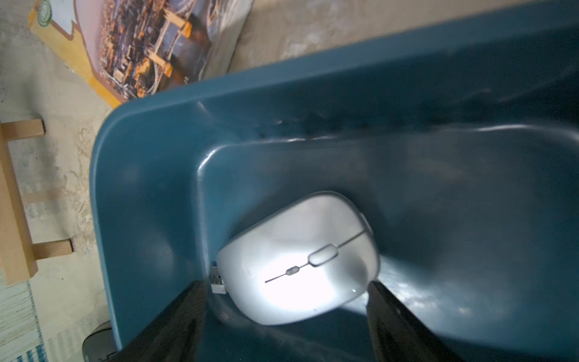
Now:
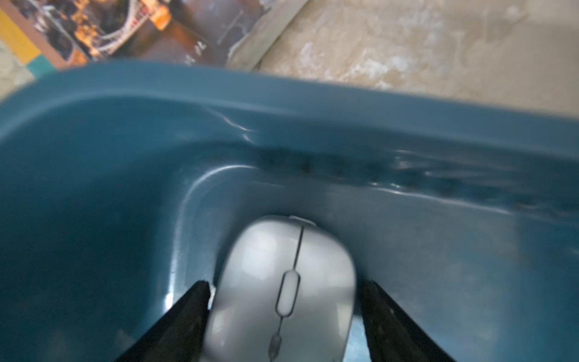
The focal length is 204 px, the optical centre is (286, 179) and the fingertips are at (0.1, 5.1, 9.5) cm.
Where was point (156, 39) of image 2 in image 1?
[168, 83]
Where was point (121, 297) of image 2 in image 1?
[176, 236]
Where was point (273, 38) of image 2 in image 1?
[229, 56]
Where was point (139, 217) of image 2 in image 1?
[176, 186]
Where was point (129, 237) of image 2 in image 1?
[173, 199]
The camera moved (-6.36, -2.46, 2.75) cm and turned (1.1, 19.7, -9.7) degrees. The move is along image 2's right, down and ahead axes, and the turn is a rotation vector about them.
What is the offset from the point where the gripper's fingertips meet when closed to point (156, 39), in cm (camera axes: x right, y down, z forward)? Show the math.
Match in image 1: (168, 83)
Lens distortion: small
Corrected for the turn = (168, 83) rotated by (-1.1, -19.7, 9.7) degrees = (75, 28)
Parallax in x = 75 - 156 = -81 px
Pixels from centre = 75 - 286 = -211 px
Depth = (focal length × move right - pixels from centre × move ahead) / parallax = (204 × (-6.36) - (-211) × 2.75) / (-81) = (-1297.44 - (-580.25)) / (-81) = -717.19 / (-81) = 8.9 cm
Right of the camera ≈ -5.7 cm
Down from the camera ≈ -5.7 cm
Offset = (right, down, depth) - fingertips = (-5.7, -5.7, 8.9) - (0.1, 5.1, 9.5) = (-5.8, -10.8, -0.6) cm
If I closed now, would that point be between the fingertips? no
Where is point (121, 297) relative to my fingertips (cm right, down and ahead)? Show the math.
Match in image 1: (176, 236)
Lens distortion: small
Corrected for the turn = (176, 236) rotated by (-1.1, -19.7, 9.7) degrees = (45, 227)
Parallax in x = 45 - 121 = -76 px
Pixels from centre = 45 - 286 = -241 px
Depth = (focal length × move right - pixels from centre × move ahead) / parallax = (204 × (-6.36) - (-241) × 2.75) / (-76) = (-1297.44 - (-662.75)) / (-76) = -634.69 / (-76) = 8.4 cm
Right of the camera ≈ -6.8 cm
Down from the camera ≈ 4.6 cm
Offset = (right, down, depth) - fingertips = (-6.8, 4.6, 8.4) - (0.1, 5.1, 9.5) = (-6.9, -0.5, -1.1) cm
If I closed now, would that point be between the fingertips? no
